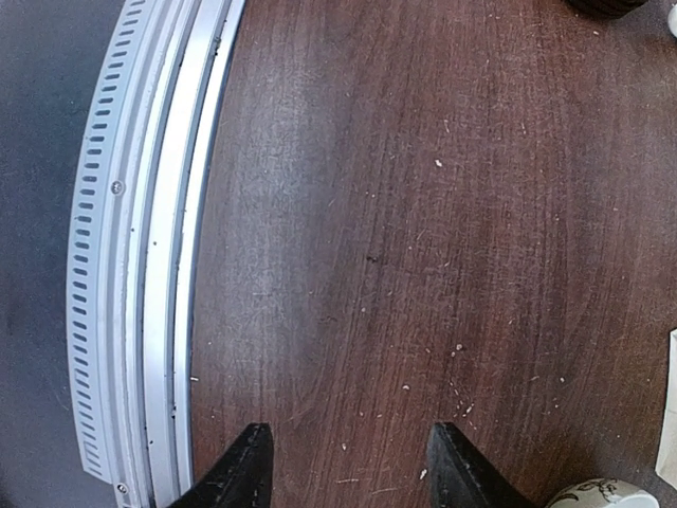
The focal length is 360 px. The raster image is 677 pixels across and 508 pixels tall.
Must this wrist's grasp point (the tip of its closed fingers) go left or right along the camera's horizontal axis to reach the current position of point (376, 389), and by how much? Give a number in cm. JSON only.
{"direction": "right", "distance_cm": 2.0}

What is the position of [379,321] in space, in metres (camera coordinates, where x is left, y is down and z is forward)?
(-0.023, 0.045, 0.228)

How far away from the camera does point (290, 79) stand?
0.23 metres

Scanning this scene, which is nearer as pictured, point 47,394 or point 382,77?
point 382,77

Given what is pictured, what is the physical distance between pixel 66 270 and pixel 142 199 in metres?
0.10

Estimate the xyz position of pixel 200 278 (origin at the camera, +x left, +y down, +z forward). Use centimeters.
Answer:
(10.0, 1.9, 23.6)

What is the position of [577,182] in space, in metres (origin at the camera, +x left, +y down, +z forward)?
(-0.166, -0.049, 0.216)

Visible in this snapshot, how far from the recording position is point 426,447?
0.23 m

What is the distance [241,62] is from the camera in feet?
0.76

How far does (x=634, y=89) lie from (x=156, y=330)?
42.9 cm

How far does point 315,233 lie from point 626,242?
0.764ft

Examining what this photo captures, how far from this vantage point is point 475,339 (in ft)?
0.73

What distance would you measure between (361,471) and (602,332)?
8.20 inches

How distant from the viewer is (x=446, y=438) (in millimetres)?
82

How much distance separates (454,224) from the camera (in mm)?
223

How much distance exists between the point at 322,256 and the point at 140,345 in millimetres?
163

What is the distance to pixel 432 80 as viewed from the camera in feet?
0.73

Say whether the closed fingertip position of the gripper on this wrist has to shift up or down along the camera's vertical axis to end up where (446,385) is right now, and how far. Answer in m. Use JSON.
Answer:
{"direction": "down", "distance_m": 0.037}

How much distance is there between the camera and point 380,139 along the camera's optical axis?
0.23 metres

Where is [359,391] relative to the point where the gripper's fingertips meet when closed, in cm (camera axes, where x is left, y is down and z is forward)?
(-0.9, 4.0, 13.8)

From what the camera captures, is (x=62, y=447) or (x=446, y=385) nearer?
(x=446, y=385)

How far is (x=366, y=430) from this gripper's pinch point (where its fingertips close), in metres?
0.16

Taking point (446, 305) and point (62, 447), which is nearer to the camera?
point (446, 305)

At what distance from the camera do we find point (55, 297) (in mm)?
243

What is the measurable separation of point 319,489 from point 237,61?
327 mm
